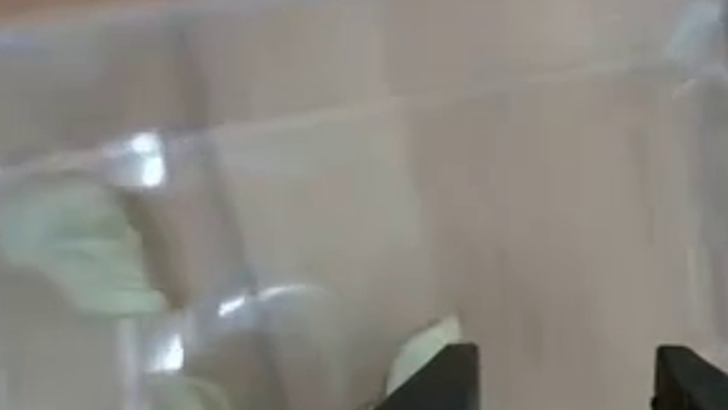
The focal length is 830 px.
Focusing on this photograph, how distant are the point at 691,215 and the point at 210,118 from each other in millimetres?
102

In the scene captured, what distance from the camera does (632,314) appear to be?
166 mm

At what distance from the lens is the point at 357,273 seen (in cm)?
17.2

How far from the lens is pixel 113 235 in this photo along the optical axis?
0.527 feet

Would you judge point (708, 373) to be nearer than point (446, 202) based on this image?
Yes

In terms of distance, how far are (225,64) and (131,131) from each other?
2.3 centimetres

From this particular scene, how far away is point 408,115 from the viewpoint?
17.5cm

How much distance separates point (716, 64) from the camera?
0.171 m

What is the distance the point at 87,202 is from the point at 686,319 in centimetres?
11.9

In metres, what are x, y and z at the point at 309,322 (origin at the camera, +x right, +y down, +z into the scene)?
(-0.010, 0.024, 0.172)

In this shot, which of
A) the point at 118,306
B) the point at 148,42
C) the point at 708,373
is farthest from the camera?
the point at 148,42

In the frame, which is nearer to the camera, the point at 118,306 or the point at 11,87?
the point at 118,306

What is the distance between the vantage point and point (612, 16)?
17.4cm

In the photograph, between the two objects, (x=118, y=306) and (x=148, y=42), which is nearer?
(x=118, y=306)

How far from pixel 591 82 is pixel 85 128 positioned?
0.105 m

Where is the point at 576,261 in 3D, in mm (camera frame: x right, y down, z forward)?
(45, 12, 169)

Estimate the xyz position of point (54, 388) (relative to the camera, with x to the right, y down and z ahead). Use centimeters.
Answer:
(-6.0, 3.7, 17.5)

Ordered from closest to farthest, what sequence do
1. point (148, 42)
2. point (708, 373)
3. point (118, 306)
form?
point (708, 373) → point (118, 306) → point (148, 42)

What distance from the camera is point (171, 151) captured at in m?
0.179

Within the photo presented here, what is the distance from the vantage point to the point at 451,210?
0.172 meters

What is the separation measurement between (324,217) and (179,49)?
0.150 ft

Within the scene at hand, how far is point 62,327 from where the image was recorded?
17.6cm

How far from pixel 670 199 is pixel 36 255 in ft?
0.403
